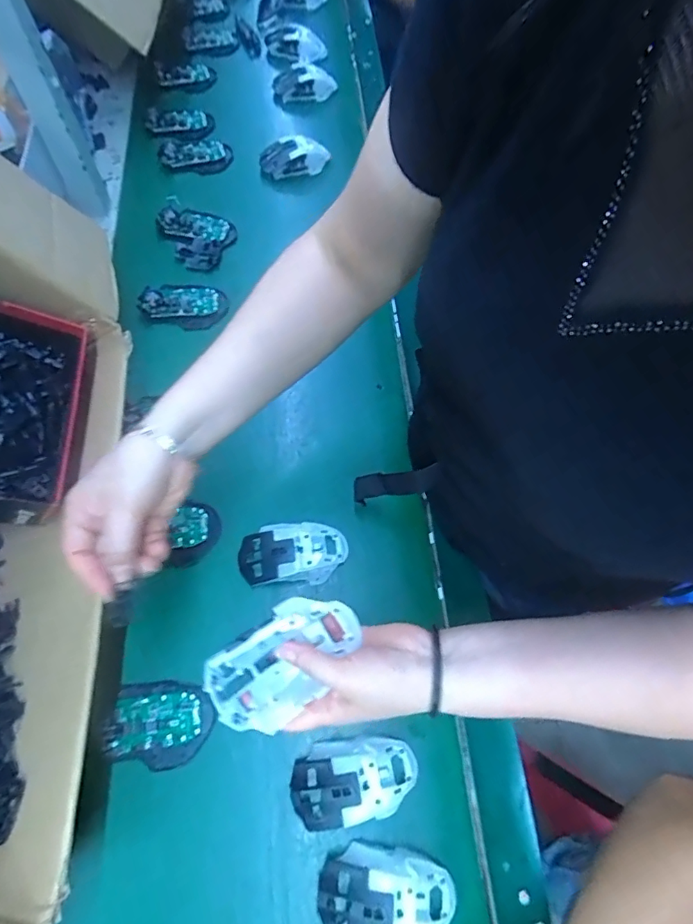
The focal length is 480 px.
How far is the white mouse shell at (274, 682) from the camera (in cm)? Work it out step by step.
Edges: (218, 719), (354, 611)
Real size ≈ 12.7 cm
Apparent size = √((354 - 218)² + (719 - 611)²) = 174 px
Distance from the camera = focal length × real size / apparent size = 480 × 12.7 / 174 = 35.0 cm
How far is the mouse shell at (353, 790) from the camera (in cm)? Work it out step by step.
Edges: (289, 784), (415, 784)
Real size ≈ 11.6 cm
Apparent size = 415 - 289 = 126 px
Distance from the camera = focal length × real size / apparent size = 480 × 11.6 / 126 = 44.2 cm
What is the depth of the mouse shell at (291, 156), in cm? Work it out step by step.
Edges: (259, 162), (329, 152)
Real size ≈ 11.6 cm
Apparent size = √((329 - 259)² + (162 - 152)²) = 71 px
Distance from the camera = focal length × real size / apparent size = 480 × 11.6 / 71 = 78.4 cm
